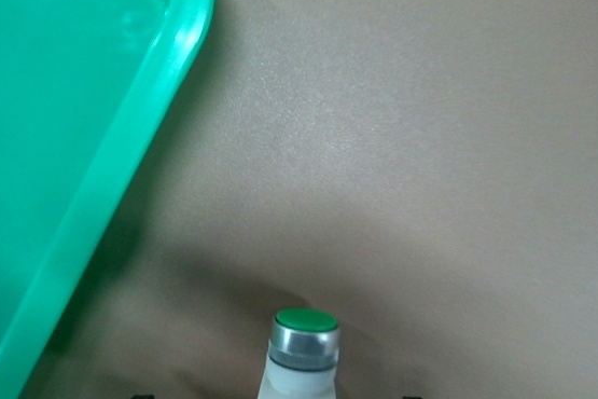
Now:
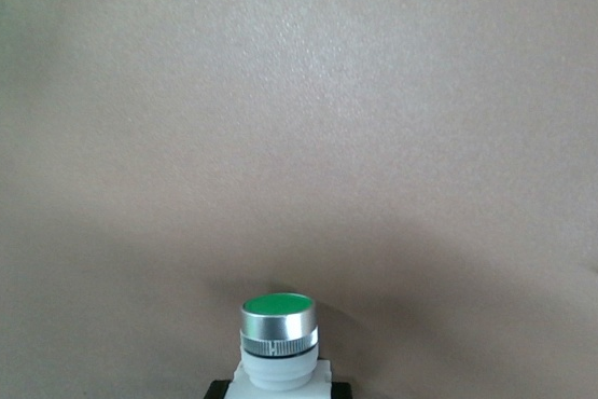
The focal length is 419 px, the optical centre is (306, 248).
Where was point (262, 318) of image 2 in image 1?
moved
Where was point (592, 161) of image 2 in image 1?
out of view
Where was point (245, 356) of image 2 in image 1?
moved
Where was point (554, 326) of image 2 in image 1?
out of view
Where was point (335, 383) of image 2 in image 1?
on the gripper
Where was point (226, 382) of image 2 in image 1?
on the gripper
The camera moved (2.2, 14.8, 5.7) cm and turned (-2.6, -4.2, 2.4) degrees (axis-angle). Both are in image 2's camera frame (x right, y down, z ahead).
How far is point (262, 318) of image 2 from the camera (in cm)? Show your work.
Same point in image 1: it moved, so can't triangulate
Depth ≈ 12.9 cm
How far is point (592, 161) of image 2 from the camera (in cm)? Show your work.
Same point in image 1: out of view, so can't triangulate
Depth ≈ 13.9 cm
